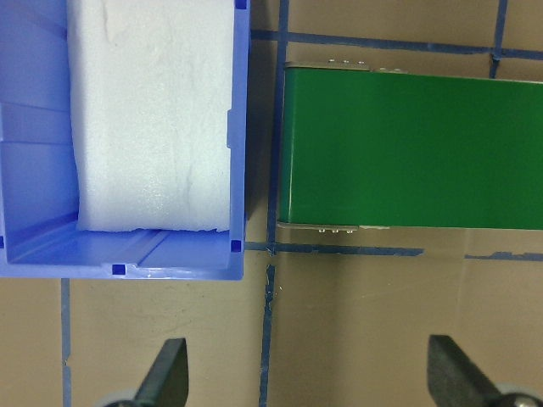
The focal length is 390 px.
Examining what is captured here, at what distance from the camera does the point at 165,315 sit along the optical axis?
18.62 inches

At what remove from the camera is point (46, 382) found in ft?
1.566

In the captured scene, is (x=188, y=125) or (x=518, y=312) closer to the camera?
(x=188, y=125)

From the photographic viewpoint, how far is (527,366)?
1.658ft

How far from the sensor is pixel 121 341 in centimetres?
47.5

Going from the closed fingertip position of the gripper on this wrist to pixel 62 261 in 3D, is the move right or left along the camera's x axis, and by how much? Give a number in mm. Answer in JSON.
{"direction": "left", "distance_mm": 189}

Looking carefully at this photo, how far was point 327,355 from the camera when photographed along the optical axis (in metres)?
0.490

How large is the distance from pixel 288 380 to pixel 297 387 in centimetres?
1.6

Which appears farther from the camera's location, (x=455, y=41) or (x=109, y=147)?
(x=455, y=41)

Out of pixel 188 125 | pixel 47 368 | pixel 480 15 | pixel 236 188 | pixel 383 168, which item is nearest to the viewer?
pixel 236 188

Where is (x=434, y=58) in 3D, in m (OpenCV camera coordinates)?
(0.183, -0.167, 0.447)

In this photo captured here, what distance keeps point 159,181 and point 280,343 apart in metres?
0.244

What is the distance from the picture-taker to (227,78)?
16.09 inches

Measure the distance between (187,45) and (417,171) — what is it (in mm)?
266

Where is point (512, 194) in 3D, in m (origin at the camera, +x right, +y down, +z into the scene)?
(0.242, -0.011, 0.399)

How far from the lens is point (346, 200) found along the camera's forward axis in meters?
0.389

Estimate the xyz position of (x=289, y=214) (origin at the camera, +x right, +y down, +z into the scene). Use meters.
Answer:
(0.016, 0.010, 0.389)

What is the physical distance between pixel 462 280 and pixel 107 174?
43.3 cm

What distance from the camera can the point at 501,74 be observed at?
1.486 feet

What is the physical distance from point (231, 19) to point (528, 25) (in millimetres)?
338

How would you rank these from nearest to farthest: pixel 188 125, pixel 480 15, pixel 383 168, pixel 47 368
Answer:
pixel 383 168, pixel 188 125, pixel 480 15, pixel 47 368

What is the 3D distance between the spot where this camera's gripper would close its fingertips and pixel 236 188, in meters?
0.177

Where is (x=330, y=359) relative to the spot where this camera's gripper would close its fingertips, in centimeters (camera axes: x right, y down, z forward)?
(5.8, 13.6, 33.0)

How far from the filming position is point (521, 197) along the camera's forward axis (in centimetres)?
40.0

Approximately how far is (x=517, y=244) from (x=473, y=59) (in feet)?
0.751

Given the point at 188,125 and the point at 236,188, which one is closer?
the point at 236,188

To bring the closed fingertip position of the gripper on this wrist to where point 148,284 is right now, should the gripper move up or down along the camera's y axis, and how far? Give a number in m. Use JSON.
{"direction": "down", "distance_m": 0.037}
